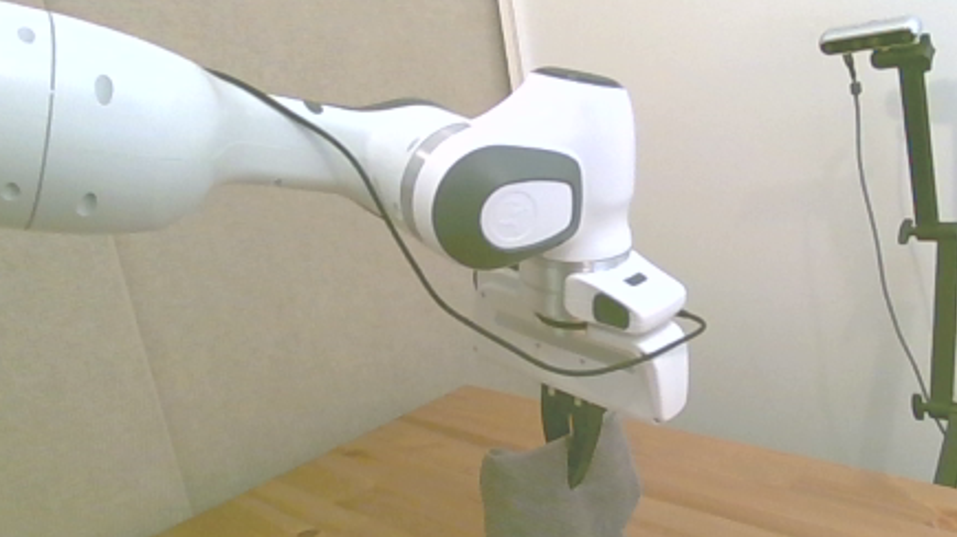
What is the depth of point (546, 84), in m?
0.59
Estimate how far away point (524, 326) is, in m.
0.71
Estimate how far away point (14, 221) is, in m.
0.42
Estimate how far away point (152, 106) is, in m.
0.43
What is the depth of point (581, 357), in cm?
68.5
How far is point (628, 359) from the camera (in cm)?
66.0
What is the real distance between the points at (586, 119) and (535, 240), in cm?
9.1
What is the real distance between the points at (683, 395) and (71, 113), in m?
0.43
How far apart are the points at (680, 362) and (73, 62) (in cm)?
42.2
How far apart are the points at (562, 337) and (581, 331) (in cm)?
2.3
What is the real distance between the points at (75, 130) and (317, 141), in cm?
20.3
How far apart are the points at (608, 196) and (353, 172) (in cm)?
18.5
